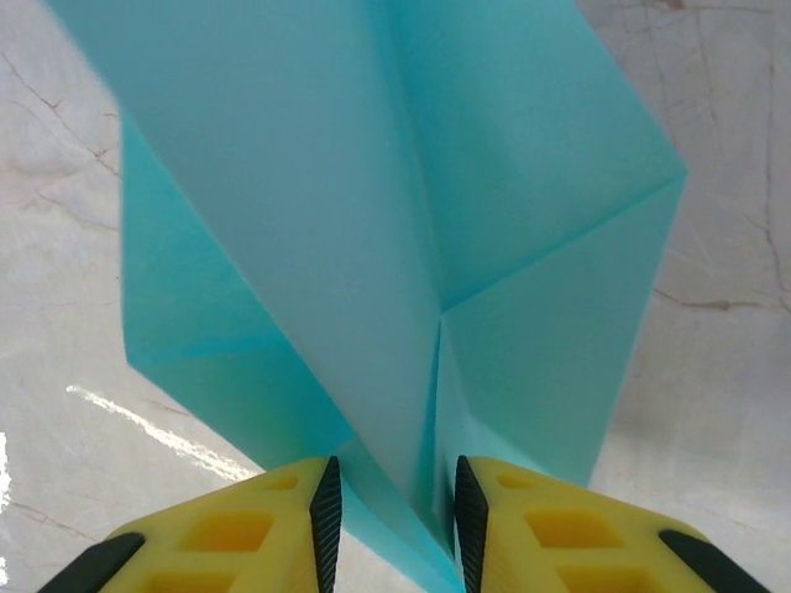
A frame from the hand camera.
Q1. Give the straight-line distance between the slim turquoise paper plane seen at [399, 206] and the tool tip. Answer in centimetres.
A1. 5.3 centimetres.

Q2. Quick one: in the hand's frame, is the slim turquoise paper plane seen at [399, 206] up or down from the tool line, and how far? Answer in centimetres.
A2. Up 4.6 centimetres.

